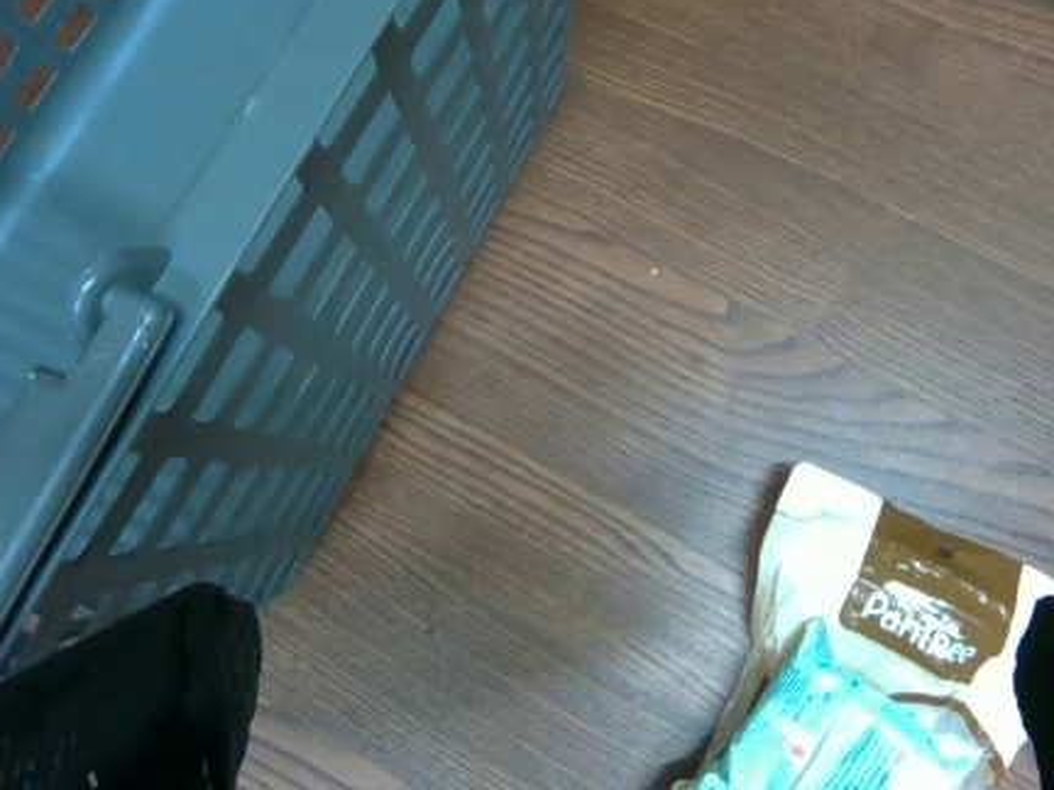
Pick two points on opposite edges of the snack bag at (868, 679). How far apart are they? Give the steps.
Real size ≈ 12.8 cm
Edge pixels: (752, 625), (1018, 750)
Size in pixels = √((1018 − 752)² + (750 − 625)²) = 294 px
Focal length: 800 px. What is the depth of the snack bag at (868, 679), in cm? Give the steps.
Depth = focal length × real size ÷ size in pixels = 800 × 12.8 ÷ 294 = 34.8 cm
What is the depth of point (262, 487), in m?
0.26
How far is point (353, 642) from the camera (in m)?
0.39
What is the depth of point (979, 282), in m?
0.43
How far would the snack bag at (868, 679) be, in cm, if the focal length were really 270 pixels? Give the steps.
Depth = focal length × real size ÷ size in pixels = 270 × 12.8 ÷ 294 = 11.8 cm
